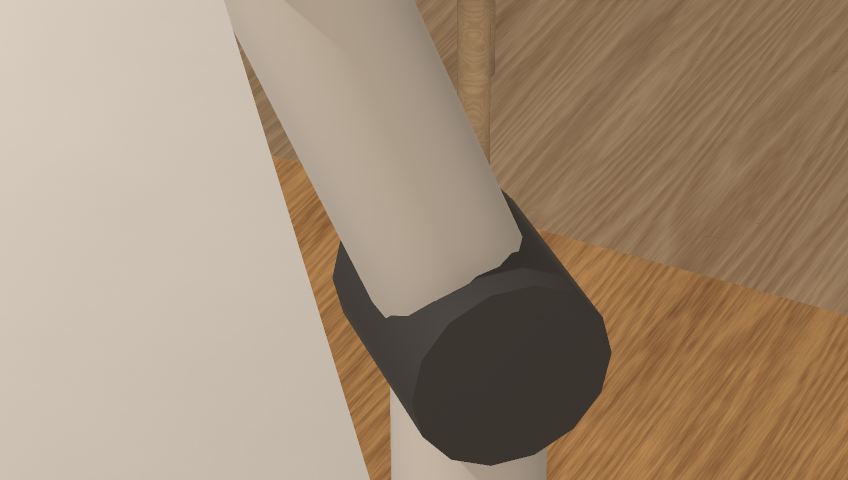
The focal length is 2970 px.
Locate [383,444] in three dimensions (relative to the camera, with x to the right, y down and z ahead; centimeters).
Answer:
(-1.9, 9.5, 138.3)

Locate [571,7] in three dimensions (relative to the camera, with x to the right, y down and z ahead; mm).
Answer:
(151, -238, 3035)

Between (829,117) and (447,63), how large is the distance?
381mm

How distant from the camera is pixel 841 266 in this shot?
8.661ft

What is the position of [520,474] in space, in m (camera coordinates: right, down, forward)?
(0.037, 0.091, 1.147)

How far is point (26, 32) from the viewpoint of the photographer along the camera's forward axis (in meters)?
0.71

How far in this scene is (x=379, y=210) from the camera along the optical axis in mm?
1059

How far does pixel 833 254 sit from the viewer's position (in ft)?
8.71

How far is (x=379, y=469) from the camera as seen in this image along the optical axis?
53.83 inches

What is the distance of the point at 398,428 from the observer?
1147 millimetres

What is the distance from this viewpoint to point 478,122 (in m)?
2.50

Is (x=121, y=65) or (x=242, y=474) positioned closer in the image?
(x=242, y=474)

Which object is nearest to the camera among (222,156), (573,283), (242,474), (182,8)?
(242,474)

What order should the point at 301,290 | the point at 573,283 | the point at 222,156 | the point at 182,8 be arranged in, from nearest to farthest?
1. the point at 301,290
2. the point at 222,156
3. the point at 182,8
4. the point at 573,283

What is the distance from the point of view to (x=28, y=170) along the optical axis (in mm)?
661

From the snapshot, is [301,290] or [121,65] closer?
[301,290]

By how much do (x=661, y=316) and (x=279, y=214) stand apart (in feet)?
2.75

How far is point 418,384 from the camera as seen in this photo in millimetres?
1085

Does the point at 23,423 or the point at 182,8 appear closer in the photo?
the point at 23,423

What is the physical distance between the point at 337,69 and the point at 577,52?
1.96 metres

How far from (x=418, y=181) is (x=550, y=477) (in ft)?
1.12

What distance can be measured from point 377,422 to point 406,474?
0.24 m
